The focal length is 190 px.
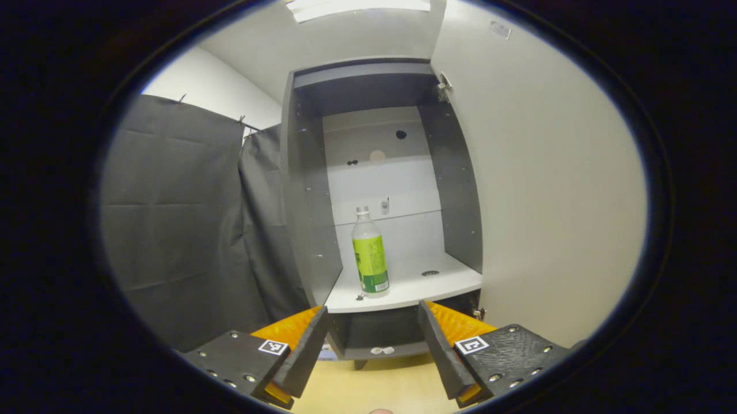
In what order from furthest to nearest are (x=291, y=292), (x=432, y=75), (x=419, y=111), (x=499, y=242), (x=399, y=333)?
(x=291, y=292) → (x=419, y=111) → (x=399, y=333) → (x=432, y=75) → (x=499, y=242)

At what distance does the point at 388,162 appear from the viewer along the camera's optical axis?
637 mm

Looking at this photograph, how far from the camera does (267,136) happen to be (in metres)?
1.114

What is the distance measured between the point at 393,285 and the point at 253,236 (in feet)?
3.312

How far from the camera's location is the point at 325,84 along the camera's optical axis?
39.3 cm

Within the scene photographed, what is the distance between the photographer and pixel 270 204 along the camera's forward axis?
1.046 meters

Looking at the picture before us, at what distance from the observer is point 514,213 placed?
9.24 inches

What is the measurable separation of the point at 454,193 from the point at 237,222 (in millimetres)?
1198

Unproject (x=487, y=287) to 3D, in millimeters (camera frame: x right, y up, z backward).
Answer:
(268, -199, -309)

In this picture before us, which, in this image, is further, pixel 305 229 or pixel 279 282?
pixel 279 282

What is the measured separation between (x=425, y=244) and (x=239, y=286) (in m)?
1.079

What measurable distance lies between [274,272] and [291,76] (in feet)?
3.867

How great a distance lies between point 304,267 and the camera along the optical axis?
0.346 m

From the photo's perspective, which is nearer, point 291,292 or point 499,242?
point 499,242

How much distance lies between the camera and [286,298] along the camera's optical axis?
1011 millimetres

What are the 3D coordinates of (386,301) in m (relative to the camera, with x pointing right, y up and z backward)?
(0.043, -0.236, -0.361)

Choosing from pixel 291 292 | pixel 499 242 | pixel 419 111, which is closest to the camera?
pixel 499 242

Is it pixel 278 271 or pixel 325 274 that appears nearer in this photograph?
pixel 325 274

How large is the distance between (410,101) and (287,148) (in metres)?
0.511

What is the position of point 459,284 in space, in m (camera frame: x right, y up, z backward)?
(0.217, -0.204, -0.362)

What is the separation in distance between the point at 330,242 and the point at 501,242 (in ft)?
1.544

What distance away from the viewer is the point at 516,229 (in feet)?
0.758

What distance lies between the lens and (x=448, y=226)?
0.572 meters
